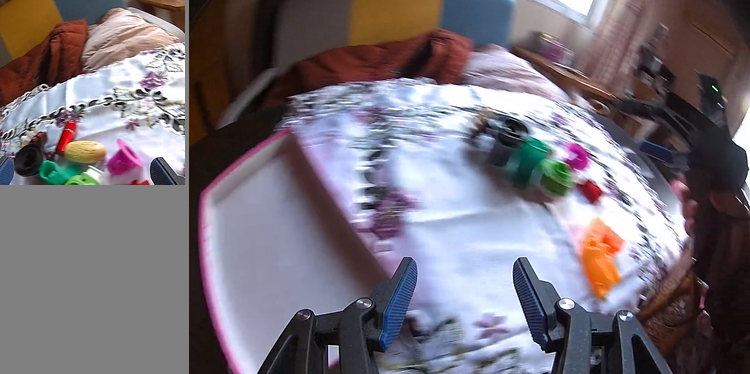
### How much further away from here is the point at 168,71 than the magenta cup at 122,160?
Approximately 153 mm

### Please compare the red tube at 67,136 and the flowered cloth at 175,136 and say which is nearer to the camera.
The flowered cloth

### Say how much deeper the point at 19,77 sits than the tan cob at 85,151.
Approximately 477 mm

### What distance separates the point at 171,75 from the camera?
Approximately 349 mm

### Tell me the distance from the viewpoint to the point at 178,34.
Approximately 518 mm

### Please compute the straight-line distance between the magenta cup at 122,160 and the flowered cloth at 175,136.
Approximately 104 mm

